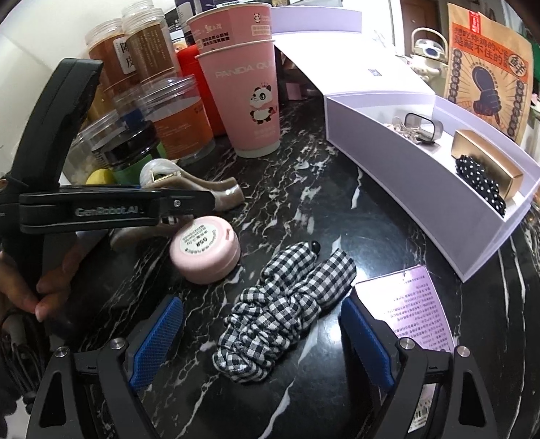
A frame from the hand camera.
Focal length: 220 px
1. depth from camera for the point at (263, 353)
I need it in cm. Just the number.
8.8
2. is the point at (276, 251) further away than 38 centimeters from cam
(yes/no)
no
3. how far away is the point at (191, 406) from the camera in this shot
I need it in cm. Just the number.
8.7
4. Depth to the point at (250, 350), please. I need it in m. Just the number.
0.088
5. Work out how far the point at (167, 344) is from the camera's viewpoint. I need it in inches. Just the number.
3.3
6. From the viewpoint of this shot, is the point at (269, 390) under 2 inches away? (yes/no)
no
